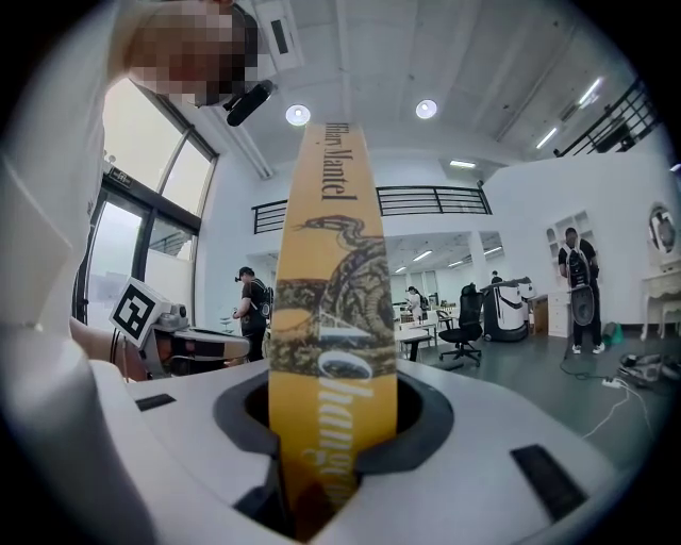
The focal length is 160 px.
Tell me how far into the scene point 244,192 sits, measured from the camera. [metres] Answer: about 3.29 meters
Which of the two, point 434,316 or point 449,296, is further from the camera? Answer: point 449,296
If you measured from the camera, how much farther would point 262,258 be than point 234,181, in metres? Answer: about 1.12 meters
